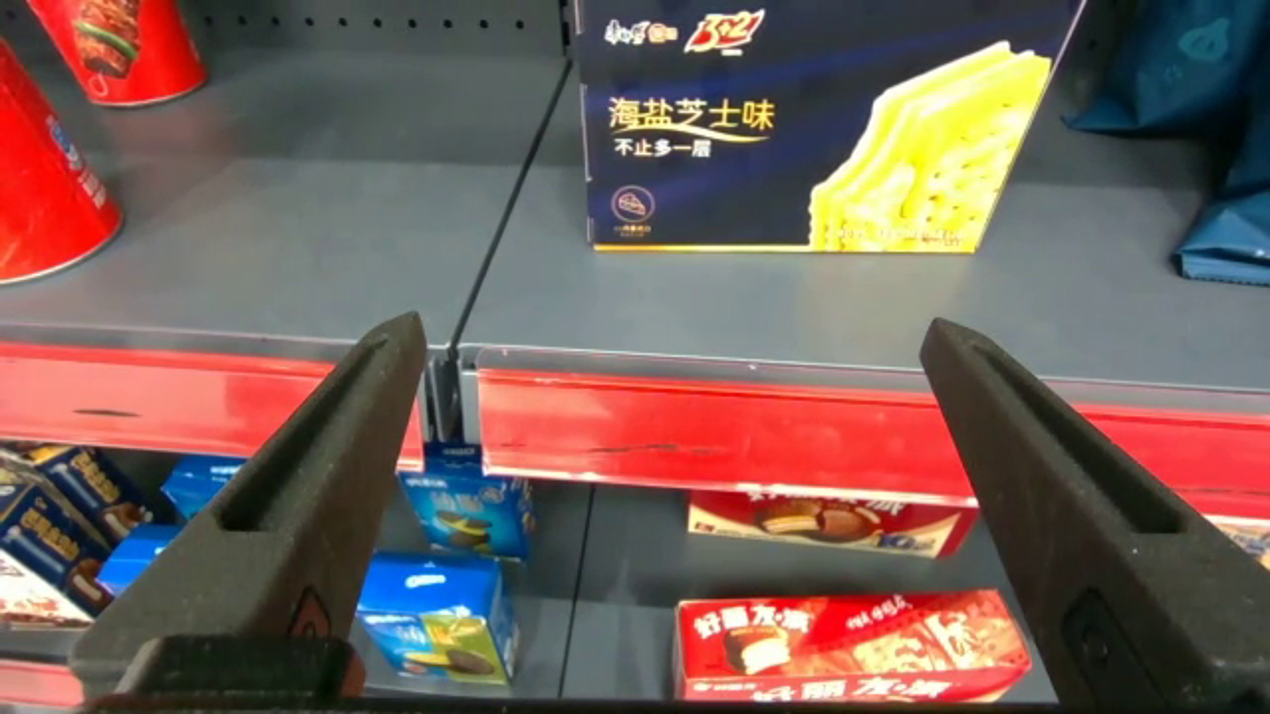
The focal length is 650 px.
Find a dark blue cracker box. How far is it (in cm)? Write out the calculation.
Pixel: (473, 506)
Edge pixels: (407, 493), (529, 507)
Span in the image = sqrt((529 - 407)^2 + (507 - 493)^2) = 123 px
True span: about 10.4 cm
Depth = focal length * true span / span in the image = 650 * 10.4 / 123 = 55.0 cm
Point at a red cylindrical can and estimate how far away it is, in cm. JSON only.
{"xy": [122, 38], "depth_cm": 36.6}
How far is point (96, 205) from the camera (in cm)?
28.1
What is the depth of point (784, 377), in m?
0.221
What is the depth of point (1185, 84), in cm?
30.7
